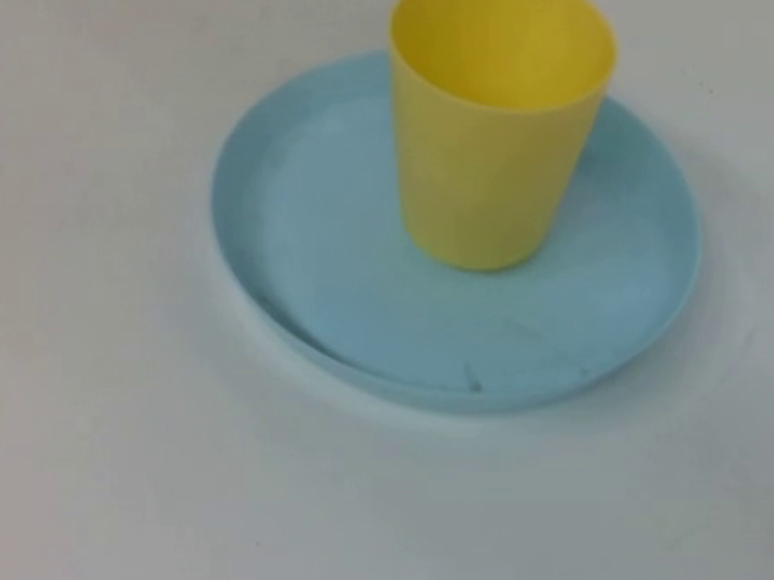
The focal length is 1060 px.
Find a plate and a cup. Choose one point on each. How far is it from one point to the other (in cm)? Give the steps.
Plate: pixel (418, 332), depth: about 37.9 cm
Cup: pixel (498, 73), depth: about 39.0 cm
Difference in the image plane: about 10.0 cm
Depth difference = 39.0 - 37.9 = 1.1 cm
Straight-line distance = sqrt(difference in the image plane^2 + depth difference^2) = sqrt(10.0^2 + 1.1^2) = 10.1 cm
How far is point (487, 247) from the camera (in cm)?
38.4
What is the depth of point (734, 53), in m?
0.473
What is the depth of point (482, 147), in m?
0.345
